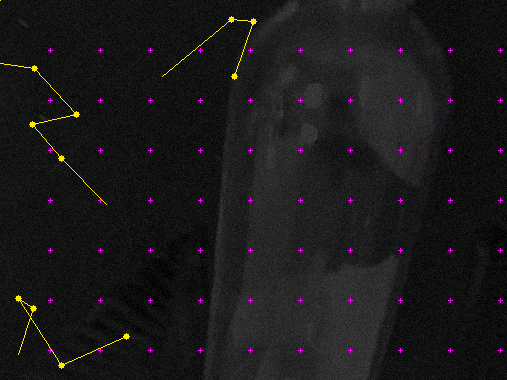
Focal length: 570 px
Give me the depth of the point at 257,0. about 4.6 in
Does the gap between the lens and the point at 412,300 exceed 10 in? no
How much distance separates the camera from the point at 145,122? about 5.1 in
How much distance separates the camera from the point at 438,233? about 5.6 in
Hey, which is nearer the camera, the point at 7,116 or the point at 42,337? the point at 7,116
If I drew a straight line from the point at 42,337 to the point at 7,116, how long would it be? about 2.5 in
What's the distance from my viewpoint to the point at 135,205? about 5.5 in
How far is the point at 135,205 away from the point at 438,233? about 3.0 in
